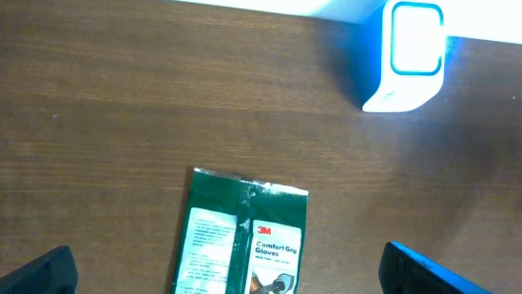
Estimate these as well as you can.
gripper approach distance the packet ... 7.3 inches
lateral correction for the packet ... right
